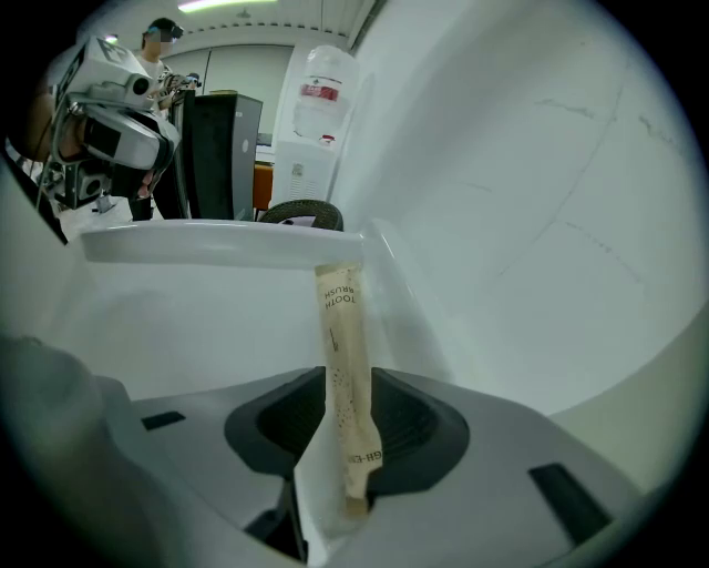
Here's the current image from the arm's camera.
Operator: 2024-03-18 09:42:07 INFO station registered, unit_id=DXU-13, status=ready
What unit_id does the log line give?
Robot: DXU-13
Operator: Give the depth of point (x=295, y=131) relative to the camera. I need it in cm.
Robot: ~63.0cm
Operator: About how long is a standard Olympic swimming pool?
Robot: 50 metres
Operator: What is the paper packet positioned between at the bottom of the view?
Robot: The two dark gripper jaws
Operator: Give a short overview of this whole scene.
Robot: A gripper with dark jaws holds a narrow beige paper packet in front of smooth white surfaces. In the background, a person in a dark cap stands in a brightly lit room near a dark cabinet and a tall white unit. Another white and grey device with cables is visible at the upper left.
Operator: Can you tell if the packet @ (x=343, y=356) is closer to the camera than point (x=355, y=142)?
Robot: yes
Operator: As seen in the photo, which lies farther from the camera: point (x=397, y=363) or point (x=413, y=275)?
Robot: point (x=413, y=275)
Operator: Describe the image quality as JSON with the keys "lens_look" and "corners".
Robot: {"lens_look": "wide fisheye", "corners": "dark"}
